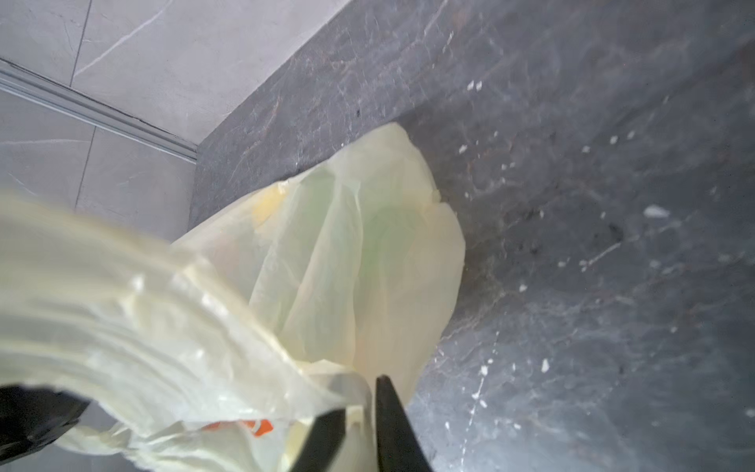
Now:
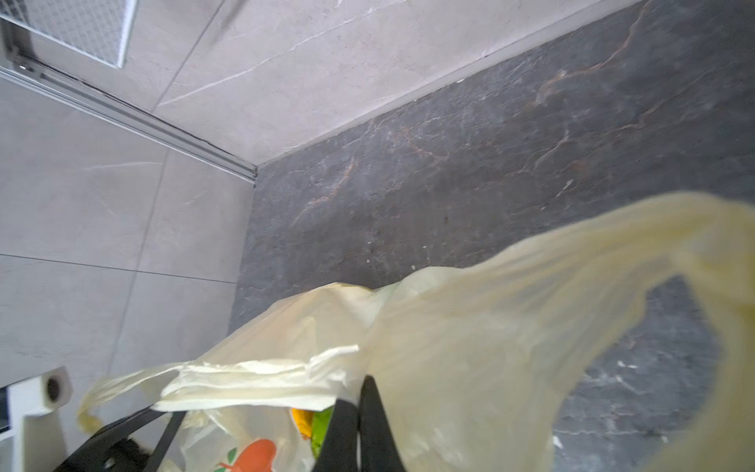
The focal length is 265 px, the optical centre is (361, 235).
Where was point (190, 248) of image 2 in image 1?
[129, 229]
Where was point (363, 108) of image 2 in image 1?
[285, 48]
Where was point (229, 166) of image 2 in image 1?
[168, 146]
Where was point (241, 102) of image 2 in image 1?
[162, 59]
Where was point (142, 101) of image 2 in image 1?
[56, 70]
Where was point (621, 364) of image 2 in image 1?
[503, 165]
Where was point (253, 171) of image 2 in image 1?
[195, 150]
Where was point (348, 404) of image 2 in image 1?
on the gripper
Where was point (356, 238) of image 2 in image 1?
[285, 165]
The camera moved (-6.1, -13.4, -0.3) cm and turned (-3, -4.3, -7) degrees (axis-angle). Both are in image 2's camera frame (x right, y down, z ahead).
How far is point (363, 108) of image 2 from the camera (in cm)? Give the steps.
Match in image 1: (285, 48)
Lens distortion: small, but non-square pixels can throw off triangulation
Depth by eye ~ 44.3 cm
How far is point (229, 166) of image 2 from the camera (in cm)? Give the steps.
Match in image 1: (168, 146)
Lens distortion: small
With the camera's turn undone = (168, 146) rotated by (3, 4.3, 7) degrees = (206, 114)
Parallax in y = 114 - 166 = -52 px
Pixels from centre = 114 - 235 = -121 px
Depth = (focal length * move down - pixels from centre * move ahead) / parallax = (265 * (-13.4) - (-121) * (-0.3)) / (-52) = (-3551 - 36.3) / (-52) = -3587.3 / (-52) = 69.0 cm
